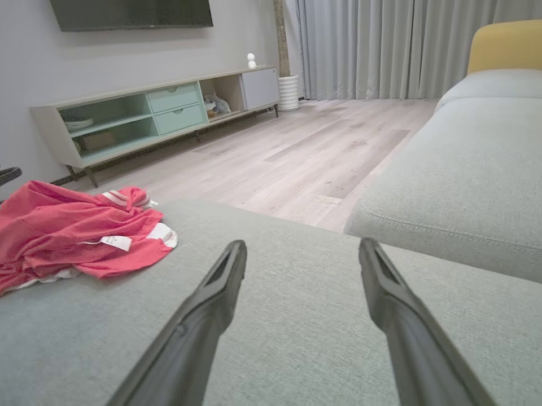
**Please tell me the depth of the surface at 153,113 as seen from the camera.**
2.10 metres

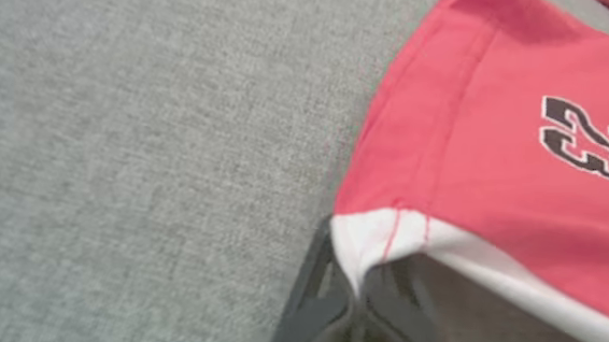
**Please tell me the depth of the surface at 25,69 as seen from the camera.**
0.12 metres

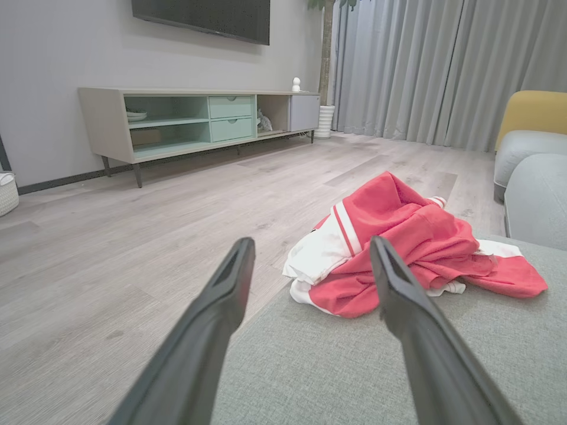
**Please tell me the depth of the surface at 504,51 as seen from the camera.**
2.77 metres

